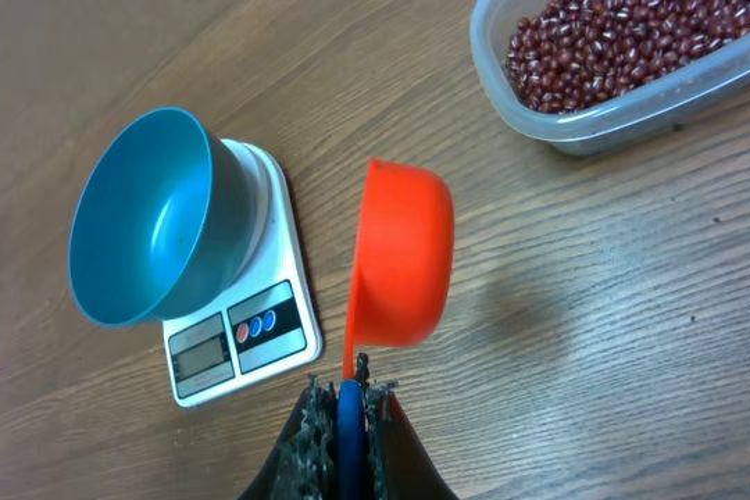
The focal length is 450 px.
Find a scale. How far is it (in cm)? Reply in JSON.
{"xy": [247, 338], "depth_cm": 35.4}
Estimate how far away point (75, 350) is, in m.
0.504
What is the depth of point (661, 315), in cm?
23.6
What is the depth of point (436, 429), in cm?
28.0
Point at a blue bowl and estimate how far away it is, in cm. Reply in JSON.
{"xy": [161, 234], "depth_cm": 40.4}
